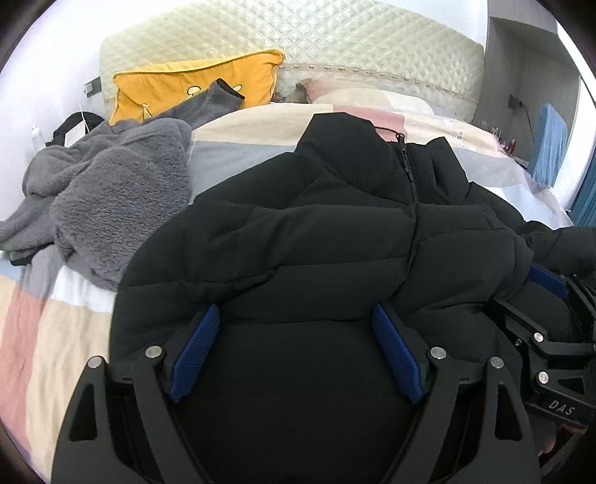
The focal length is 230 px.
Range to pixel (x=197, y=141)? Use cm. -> 36.1
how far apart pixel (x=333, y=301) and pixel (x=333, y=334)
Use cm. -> 1.7
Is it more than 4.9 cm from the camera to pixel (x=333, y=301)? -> yes
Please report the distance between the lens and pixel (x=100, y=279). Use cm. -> 18.1
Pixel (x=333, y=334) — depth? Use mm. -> 106
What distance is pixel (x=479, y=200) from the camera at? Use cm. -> 20.5
